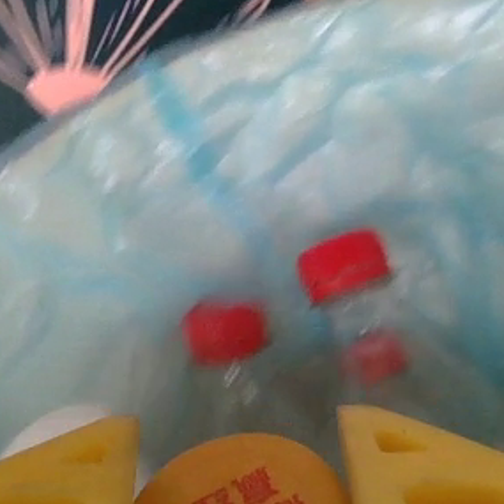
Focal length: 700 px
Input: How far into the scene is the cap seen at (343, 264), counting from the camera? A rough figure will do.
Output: 22 cm
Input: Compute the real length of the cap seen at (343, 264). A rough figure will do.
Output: 3 cm
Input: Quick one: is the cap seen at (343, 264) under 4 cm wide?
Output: yes
